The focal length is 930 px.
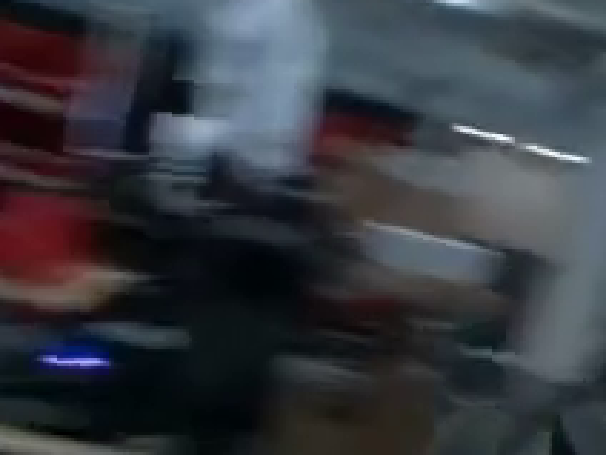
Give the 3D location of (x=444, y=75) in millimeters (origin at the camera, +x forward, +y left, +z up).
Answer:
(3744, -577, 608)

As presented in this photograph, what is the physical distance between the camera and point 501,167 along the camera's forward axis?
11.979ft

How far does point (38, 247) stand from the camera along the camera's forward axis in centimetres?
236.8

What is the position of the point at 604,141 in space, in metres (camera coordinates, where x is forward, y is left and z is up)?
(3.681, -1.232, 0.354)

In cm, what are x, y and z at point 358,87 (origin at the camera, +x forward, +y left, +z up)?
(373.1, -23.1, 55.1)

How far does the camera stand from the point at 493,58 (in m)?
3.753

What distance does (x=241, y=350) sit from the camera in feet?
1.951

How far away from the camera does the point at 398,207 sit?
2838mm

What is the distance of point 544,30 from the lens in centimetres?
373.2

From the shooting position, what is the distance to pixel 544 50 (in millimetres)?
3738

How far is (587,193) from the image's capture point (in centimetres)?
364.9

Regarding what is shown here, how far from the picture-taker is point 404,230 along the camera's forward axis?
2743mm
